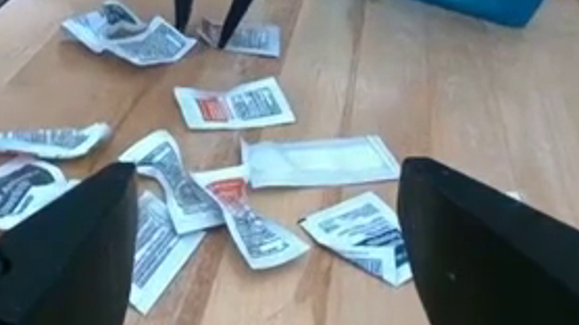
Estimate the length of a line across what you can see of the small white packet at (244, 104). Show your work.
True span ~ 6.3 cm
Endpoints: (181, 112), (287, 100)
Apparent span = sqrt((287 - 181)**2 + (112 - 100)**2) = 107 px
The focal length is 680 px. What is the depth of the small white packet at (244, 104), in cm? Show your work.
Distance from the camera = focal length * true span / apparent span = 680 * 6.3 / 107 = 40.0 cm
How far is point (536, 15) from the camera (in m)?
0.557
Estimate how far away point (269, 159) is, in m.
0.349
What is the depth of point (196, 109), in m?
0.376
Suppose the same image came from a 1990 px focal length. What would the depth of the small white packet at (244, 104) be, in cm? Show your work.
Distance from the camera = focal length * true span / apparent span = 1990 * 6.3 / 107 = 117.2 cm
